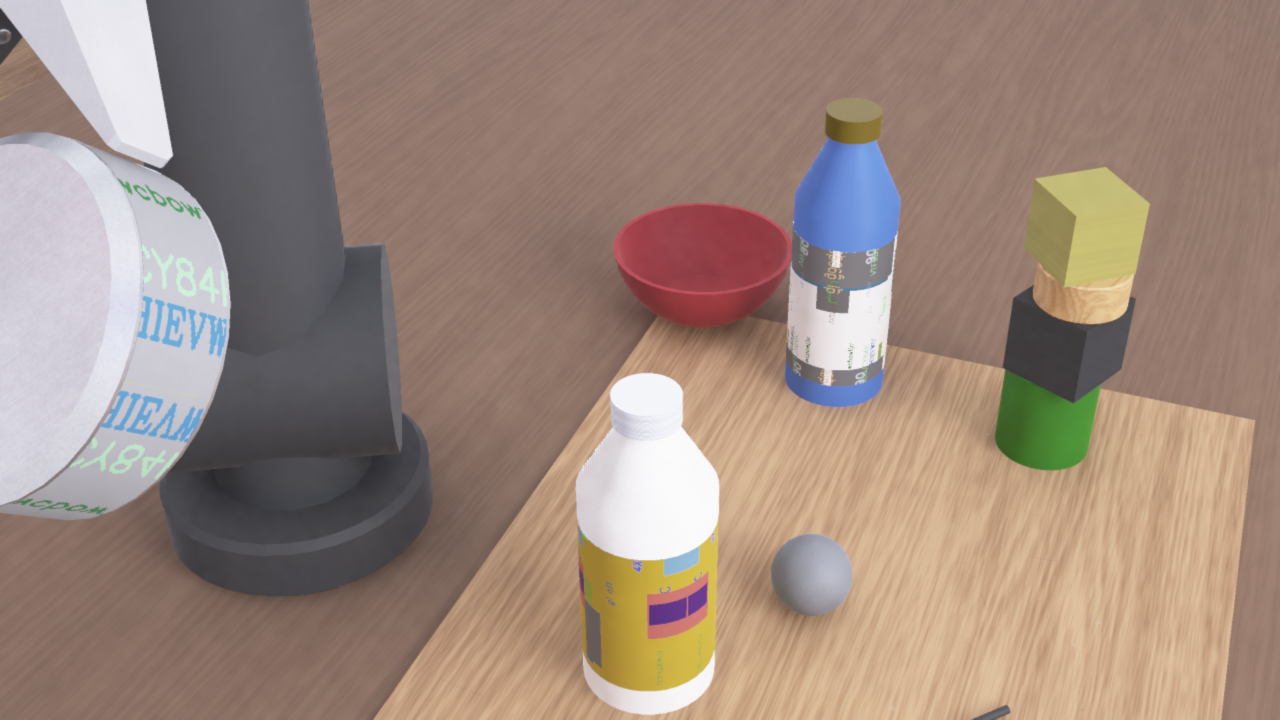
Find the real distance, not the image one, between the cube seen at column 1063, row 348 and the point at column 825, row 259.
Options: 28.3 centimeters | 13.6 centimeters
13.6 centimeters
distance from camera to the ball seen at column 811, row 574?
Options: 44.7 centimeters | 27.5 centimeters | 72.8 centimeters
72.8 centimeters
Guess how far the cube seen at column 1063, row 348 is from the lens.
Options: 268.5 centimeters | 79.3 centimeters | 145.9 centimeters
79.3 centimeters
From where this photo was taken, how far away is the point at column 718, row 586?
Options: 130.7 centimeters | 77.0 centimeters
77.0 centimeters
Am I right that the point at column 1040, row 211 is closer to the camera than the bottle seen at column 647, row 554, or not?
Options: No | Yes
No
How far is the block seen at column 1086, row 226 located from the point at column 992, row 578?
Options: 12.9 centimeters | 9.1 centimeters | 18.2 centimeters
18.2 centimeters
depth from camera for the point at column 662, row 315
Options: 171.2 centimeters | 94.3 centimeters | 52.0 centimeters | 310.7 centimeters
94.3 centimeters
